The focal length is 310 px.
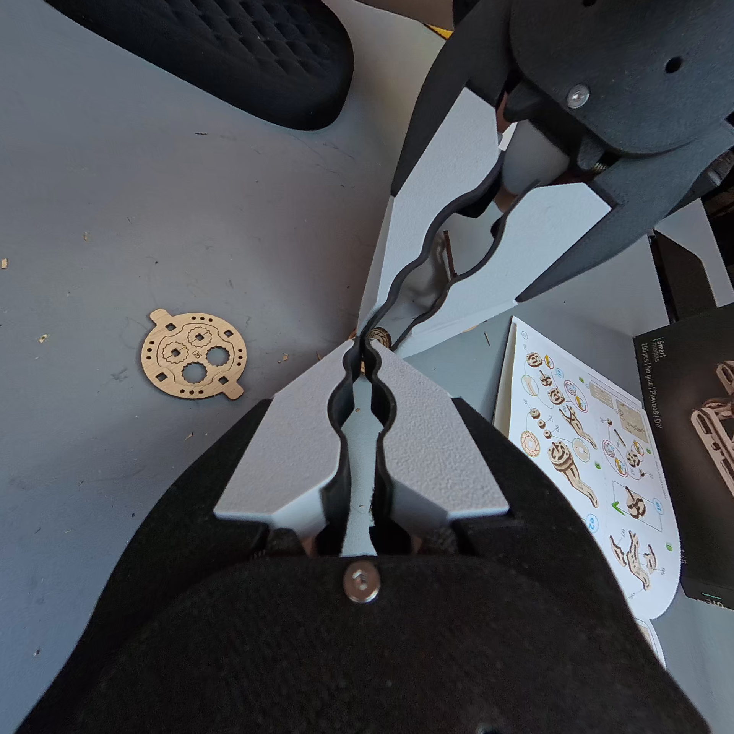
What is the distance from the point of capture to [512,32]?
0.095 m

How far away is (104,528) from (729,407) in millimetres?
357

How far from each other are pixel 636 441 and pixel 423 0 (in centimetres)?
33.0

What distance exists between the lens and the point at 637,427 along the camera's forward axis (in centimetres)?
23.6

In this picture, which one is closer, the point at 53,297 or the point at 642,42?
the point at 642,42

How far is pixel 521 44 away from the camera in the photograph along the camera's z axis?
0.095 m

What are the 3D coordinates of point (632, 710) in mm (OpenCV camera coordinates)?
(33, 43, 38)

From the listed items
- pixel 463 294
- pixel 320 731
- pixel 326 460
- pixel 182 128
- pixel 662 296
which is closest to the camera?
pixel 320 731

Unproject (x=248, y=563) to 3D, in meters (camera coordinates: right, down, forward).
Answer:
(-0.020, 0.034, 0.052)

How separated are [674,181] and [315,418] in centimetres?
13.4

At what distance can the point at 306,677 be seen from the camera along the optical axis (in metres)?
0.041

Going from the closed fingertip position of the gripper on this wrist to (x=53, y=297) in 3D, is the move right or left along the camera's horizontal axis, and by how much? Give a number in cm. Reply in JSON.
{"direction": "left", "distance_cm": 12.7}

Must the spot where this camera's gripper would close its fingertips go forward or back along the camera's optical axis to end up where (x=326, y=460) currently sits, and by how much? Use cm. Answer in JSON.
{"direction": "back", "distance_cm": 7.7}

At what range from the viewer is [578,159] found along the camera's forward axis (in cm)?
10.2

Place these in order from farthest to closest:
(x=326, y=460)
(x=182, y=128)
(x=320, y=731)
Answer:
1. (x=182, y=128)
2. (x=326, y=460)
3. (x=320, y=731)

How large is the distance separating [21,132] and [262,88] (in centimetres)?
12.0

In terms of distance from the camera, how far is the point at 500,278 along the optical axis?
0.120 meters

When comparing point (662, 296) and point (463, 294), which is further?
point (662, 296)

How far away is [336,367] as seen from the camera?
11.0cm

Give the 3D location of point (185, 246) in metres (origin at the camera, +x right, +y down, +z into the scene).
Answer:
(-0.090, -0.060, 0.153)

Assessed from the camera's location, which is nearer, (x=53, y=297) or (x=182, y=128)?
(x=53, y=297)

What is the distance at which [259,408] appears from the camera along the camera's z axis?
9.3 centimetres

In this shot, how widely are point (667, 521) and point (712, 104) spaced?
0.229m

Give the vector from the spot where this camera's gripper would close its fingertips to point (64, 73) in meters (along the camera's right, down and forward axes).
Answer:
(-0.151, -0.135, 0.003)

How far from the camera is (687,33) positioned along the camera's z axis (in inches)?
3.33

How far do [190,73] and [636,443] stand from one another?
37.8 cm

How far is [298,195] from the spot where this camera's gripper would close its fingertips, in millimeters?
106
